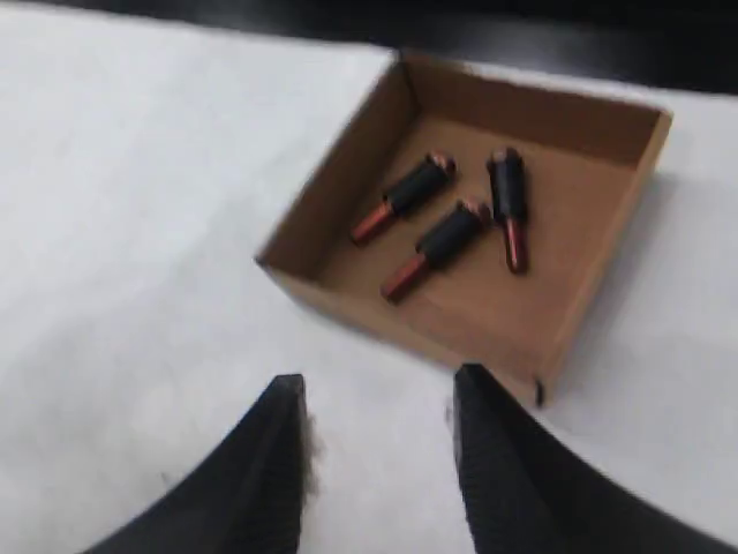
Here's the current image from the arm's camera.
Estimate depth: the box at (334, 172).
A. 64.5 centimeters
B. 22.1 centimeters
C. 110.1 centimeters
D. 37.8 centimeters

D. 37.8 centimeters

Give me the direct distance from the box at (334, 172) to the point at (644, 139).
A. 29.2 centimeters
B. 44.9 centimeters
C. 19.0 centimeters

C. 19.0 centimeters

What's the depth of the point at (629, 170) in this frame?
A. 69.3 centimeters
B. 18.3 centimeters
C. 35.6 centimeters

C. 35.6 centimeters

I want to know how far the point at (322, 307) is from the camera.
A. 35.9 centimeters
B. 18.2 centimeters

A. 35.9 centimeters

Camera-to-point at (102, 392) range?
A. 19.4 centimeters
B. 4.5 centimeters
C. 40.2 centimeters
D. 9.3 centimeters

C. 40.2 centimeters

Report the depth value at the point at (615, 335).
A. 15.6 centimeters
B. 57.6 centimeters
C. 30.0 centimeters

C. 30.0 centimeters

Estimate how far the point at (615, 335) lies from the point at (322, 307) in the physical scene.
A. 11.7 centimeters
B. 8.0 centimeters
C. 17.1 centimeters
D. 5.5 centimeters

C. 17.1 centimeters

